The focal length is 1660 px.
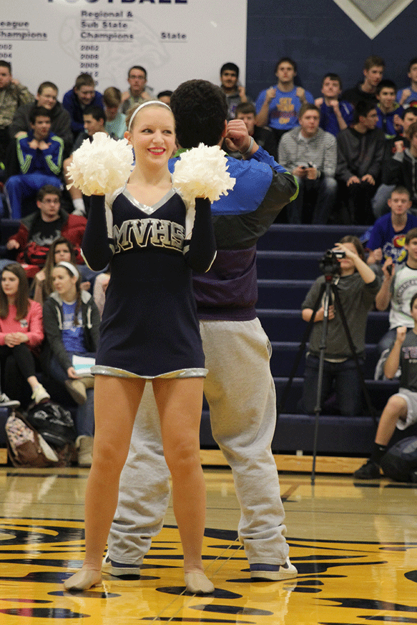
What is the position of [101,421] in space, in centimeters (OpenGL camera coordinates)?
(-29, -30, -454)

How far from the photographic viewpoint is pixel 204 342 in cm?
502

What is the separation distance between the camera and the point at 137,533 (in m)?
5.02

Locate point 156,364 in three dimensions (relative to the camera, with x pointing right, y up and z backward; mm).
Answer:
(-143, -143, -4523)

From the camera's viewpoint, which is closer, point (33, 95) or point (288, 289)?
point (288, 289)

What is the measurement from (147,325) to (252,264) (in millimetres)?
799

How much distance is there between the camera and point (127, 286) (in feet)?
15.1

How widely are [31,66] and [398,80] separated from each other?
13.5ft

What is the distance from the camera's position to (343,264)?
38.9ft

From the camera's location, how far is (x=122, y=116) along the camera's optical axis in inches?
667

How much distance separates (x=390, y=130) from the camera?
17.1m

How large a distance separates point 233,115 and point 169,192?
479 inches

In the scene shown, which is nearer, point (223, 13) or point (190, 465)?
point (190, 465)

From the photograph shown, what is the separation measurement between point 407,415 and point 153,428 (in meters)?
5.85

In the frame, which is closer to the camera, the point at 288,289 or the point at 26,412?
the point at 26,412

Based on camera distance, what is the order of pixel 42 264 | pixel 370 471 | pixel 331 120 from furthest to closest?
pixel 331 120
pixel 42 264
pixel 370 471

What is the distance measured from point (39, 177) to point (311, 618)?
11628 millimetres

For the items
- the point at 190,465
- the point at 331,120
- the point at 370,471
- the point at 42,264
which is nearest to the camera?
the point at 190,465

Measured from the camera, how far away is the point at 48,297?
40.8 feet

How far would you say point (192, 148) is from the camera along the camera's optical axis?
472 cm

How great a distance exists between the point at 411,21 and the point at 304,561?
13.9 metres

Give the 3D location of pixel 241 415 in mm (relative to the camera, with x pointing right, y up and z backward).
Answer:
(100, -312, -5027)

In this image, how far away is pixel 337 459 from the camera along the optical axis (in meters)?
11.1
